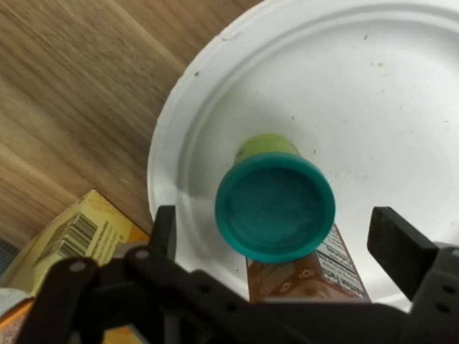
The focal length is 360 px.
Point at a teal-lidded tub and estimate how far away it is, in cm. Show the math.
Position in the image: (275, 208)
Endpoints: (214, 212), (335, 203)
Size in pixels = sqrt((335 - 214)**2 + (212 - 203)**2) = 121 px
Physical size ~ 4.8 cm
Depth = focal length * physical size / size in pixels = 360 * 4.8 / 121 = 14.3 cm
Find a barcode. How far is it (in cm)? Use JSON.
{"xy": [79, 233], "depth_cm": 18.6}
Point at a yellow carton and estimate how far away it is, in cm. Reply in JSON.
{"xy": [103, 250], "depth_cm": 19.4}
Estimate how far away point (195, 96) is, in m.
0.173
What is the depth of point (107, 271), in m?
0.113
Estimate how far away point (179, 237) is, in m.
0.215
